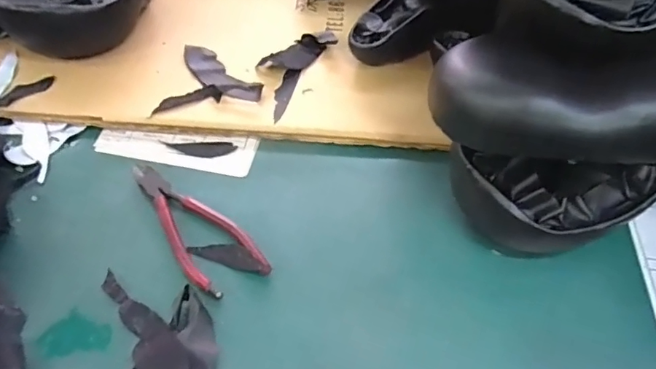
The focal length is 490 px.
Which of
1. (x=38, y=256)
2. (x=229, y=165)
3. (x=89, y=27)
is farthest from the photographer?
(x=89, y=27)

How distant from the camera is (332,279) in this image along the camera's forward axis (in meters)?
0.400

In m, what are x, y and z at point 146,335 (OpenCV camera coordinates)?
(-0.131, 0.109, 0.355)

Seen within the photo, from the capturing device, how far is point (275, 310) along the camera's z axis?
14.95 inches

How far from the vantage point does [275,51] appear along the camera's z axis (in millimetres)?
565

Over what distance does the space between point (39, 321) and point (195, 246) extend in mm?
123

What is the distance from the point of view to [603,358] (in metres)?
0.369

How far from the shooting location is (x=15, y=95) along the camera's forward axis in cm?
47.3

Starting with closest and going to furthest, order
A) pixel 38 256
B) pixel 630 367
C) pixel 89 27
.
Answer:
pixel 630 367 < pixel 38 256 < pixel 89 27

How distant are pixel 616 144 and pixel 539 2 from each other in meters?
0.104

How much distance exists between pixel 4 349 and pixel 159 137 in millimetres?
217

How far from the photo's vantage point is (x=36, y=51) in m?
0.519

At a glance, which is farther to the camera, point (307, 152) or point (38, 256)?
point (307, 152)

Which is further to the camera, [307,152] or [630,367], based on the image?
[307,152]

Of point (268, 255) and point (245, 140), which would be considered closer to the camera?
point (268, 255)

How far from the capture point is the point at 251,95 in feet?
1.616

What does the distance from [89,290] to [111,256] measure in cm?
3.2

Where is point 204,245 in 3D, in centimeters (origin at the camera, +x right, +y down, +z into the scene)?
(-10.1, 5.0, 40.2)

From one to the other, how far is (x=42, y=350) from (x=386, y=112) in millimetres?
361

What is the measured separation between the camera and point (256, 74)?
1.727ft

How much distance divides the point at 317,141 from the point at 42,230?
9.86 inches

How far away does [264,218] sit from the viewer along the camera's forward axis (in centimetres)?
42.1

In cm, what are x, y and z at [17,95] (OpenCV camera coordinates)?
(-29.7, -8.5, 47.4)
